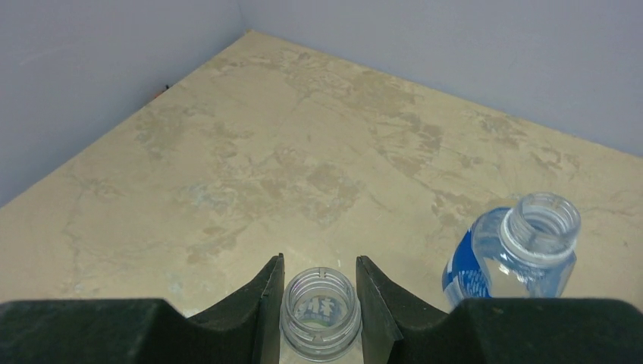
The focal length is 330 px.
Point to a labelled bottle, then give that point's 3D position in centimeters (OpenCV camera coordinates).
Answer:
(318,307), at (-0.3, 4.9, 13.3)

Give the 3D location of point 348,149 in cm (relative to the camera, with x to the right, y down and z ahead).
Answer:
(2.8, -4.8, 45.3)

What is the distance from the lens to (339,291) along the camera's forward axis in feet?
0.439

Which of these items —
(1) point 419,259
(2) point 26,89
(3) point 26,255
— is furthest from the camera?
(2) point 26,89

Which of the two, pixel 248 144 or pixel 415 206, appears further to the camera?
pixel 248 144

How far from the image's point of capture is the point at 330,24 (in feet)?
1.815

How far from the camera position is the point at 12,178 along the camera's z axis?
45.6cm

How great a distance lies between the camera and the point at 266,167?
445 millimetres

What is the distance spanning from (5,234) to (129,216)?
157mm

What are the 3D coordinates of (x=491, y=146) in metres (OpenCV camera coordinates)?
(0.221, -0.053, 0.440)

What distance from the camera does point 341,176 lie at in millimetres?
427

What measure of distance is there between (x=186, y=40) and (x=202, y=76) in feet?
0.236

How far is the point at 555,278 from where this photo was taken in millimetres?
162

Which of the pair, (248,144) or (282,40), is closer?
(248,144)

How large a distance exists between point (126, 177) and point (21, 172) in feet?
0.511

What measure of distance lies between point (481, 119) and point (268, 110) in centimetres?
31.7

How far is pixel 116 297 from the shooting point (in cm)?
35.0

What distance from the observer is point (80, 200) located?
432 mm
